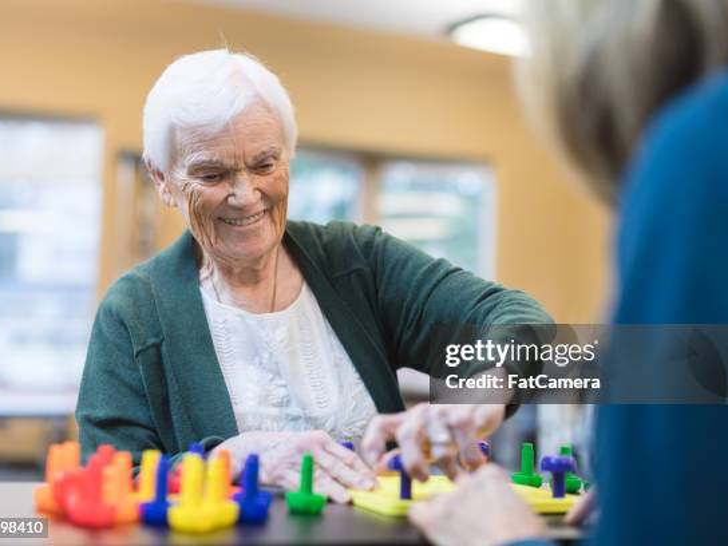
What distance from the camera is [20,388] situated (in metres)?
4.96

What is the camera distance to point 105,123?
195 inches

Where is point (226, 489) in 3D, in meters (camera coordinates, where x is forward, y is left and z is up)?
(0.87, 0.13, -0.21)

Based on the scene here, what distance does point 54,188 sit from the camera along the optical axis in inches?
200

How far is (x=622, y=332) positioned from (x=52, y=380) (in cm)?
481

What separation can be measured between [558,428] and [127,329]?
9.88 ft

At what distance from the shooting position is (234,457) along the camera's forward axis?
3.56ft

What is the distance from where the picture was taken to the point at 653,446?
0.57m

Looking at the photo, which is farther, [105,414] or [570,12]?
[105,414]

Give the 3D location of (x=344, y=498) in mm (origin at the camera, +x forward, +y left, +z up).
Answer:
(953, 20, -235)

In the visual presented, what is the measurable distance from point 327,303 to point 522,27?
0.83m

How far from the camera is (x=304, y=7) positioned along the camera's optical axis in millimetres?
4966

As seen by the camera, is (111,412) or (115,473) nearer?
(115,473)

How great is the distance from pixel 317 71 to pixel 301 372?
421 centimetres

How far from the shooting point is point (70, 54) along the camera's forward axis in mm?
4916

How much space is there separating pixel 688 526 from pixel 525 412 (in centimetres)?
410

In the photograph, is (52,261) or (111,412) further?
(52,261)

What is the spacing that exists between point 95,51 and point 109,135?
1.53ft

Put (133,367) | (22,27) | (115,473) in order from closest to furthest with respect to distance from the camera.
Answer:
(115,473), (133,367), (22,27)

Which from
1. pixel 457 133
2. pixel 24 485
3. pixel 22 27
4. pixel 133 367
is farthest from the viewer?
pixel 457 133

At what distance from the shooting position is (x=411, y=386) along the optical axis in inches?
186

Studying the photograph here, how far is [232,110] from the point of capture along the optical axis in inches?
53.8

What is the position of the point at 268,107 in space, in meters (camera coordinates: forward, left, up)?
(1.41, 0.15, 0.26)
